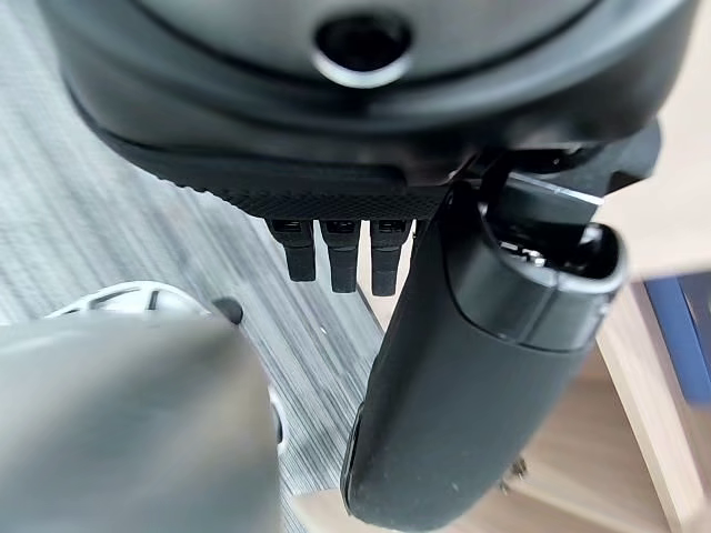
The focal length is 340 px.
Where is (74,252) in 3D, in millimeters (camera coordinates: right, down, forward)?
(-456, -41, 523)

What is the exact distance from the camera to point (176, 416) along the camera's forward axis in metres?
0.11

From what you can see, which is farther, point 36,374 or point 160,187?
point 160,187

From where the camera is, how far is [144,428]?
0.335 ft

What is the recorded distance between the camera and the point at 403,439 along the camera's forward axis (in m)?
0.07

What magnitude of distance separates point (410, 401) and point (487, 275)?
3.2 cm

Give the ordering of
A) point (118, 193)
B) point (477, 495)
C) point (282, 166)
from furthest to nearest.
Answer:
point (118, 193) > point (477, 495) > point (282, 166)

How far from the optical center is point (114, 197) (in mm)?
556

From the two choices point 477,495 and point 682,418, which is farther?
point 682,418

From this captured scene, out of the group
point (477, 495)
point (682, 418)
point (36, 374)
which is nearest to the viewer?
point (477, 495)

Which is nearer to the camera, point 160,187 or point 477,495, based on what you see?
point 477,495

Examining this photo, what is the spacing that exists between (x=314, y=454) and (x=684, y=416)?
23.80 inches

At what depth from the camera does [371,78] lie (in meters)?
0.04

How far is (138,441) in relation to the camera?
13.3 cm

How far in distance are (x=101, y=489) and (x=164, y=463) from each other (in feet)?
0.07

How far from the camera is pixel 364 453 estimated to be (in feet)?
0.28

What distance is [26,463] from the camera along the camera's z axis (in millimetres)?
107

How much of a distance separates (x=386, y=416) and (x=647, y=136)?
0.234ft

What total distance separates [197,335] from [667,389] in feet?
1.79

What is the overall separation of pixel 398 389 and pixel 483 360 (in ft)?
0.07

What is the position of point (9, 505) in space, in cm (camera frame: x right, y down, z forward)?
(-10.3, 6.5, 9.3)

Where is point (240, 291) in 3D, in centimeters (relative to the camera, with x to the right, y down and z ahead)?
(-24.6, 2.3, 64.0)

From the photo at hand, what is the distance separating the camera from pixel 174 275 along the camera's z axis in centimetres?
58.7
